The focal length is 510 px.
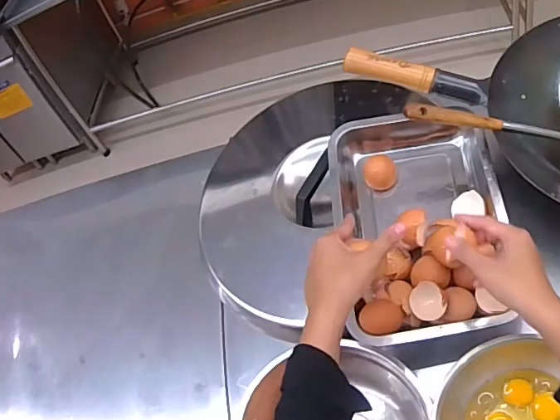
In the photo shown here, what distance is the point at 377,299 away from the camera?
23.01 inches

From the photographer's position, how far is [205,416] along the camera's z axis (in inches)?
26.19

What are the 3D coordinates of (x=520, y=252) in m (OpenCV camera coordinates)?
(0.212, 0.041, 0.420)

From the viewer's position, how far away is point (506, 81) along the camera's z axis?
0.66 meters

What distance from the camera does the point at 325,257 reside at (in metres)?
0.50

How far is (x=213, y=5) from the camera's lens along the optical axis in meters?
2.62

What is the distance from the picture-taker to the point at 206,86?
2.38 meters

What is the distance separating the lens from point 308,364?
436 mm

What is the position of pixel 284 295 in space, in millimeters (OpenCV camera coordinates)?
(2, 113, 687)

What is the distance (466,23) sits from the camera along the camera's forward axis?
191.1 centimetres

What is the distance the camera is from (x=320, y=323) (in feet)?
1.49

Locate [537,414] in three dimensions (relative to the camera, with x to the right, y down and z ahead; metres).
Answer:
(0.273, 0.242, 0.499)
